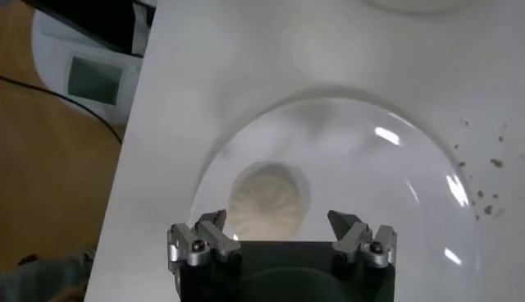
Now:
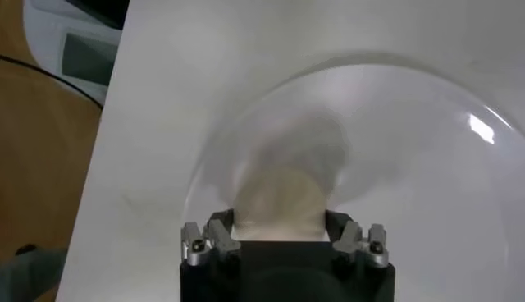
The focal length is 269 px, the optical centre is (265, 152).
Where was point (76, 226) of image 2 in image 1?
[104, 225]
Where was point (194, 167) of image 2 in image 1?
[198, 175]
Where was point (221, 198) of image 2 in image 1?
[218, 200]
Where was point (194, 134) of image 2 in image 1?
[198, 149]
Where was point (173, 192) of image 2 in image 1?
[182, 195]
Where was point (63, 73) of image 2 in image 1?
[69, 93]
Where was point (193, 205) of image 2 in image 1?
[198, 205]
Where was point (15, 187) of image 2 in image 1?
[19, 201]
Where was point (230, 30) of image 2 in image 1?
[225, 67]
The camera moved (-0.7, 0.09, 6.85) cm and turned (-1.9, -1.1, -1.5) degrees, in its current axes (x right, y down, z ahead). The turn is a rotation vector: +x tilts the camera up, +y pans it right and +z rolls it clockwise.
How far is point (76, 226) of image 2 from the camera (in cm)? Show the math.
Same point in image 1: (104, 225)
Lens distortion: small
With the camera's turn undone = (104, 225) rotated by (1.9, 1.1, 1.5) degrees = (110, 211)
Parallax in x = 110 - 76 = 34 px
Pixels from centre = 110 - 265 = -155 px
Depth = (focal length * move right - pixels from centre * move ahead) / parallax = (269 * (-0.7) - (-155) * 6.85) / 34 = (-188.3 - (-1061.75)) / 34 = 873.45 / 34 = 25.7 cm
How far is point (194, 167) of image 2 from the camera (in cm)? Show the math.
Same point in image 1: (198, 175)
Lens distortion: small
With the camera's turn undone = (198, 175) rotated by (1.9, 1.1, 1.5) degrees = (203, 164)
Parallax in x = 203 - 194 = 9 px, too small to triangulate
Estimated depth ~ 25.2 cm
